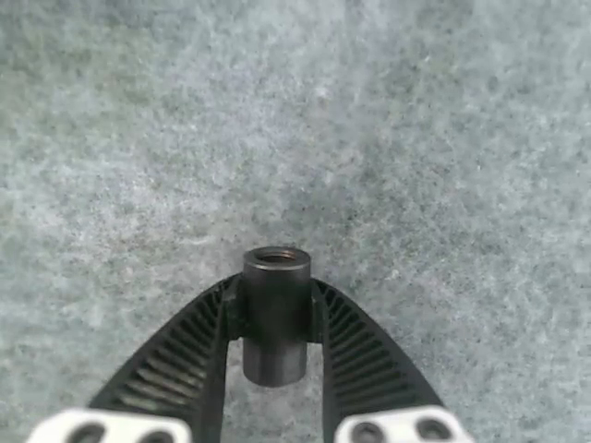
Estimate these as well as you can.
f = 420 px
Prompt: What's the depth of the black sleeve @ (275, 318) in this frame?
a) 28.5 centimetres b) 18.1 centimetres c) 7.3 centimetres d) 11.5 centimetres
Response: d

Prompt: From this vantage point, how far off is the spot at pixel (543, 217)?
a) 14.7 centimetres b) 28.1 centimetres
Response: a

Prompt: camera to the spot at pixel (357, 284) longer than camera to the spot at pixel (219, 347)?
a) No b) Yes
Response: b

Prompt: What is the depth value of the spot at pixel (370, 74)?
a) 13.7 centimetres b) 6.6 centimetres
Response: a

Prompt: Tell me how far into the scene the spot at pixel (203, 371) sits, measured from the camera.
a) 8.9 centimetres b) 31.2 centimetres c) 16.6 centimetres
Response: a

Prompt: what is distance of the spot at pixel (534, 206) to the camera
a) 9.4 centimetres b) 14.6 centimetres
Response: b

